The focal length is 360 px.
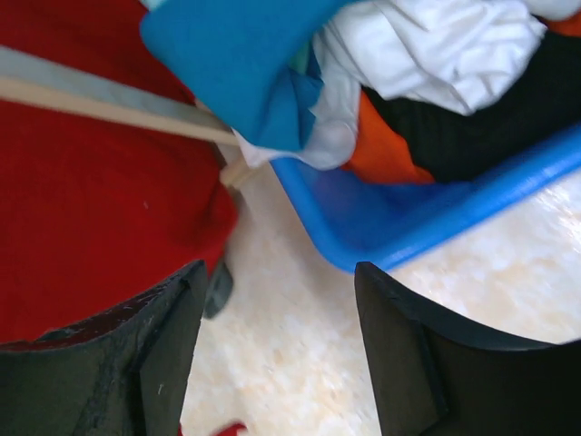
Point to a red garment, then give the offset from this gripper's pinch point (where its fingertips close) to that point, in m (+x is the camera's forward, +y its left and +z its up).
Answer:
[90,182], offset (0.101, 0.138, 0.048)

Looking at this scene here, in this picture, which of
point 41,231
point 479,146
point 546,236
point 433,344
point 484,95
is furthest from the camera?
point 546,236

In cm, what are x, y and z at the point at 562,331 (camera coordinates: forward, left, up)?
(30.5, -23.6, -9.6)

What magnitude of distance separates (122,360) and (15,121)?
0.226 m

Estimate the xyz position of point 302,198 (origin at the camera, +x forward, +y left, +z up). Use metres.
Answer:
(0.276, -0.009, 0.018)

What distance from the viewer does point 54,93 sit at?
0.187 metres

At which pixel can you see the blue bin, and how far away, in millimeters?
(426, 219), 239 millimeters

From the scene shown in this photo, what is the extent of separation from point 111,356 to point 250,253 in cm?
38.5

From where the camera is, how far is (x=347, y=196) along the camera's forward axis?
0.317m

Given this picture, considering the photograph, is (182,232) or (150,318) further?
(182,232)

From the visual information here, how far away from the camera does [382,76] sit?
265mm

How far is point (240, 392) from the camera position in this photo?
47.3cm

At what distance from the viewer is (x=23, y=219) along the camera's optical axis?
206 millimetres

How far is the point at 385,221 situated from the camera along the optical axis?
31.9cm

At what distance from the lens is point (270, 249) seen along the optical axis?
1.438 feet

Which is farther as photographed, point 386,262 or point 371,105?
point 371,105

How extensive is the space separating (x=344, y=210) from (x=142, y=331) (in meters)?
0.230

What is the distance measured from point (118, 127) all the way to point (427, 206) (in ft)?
0.871

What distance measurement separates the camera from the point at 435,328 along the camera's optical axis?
0.082 meters
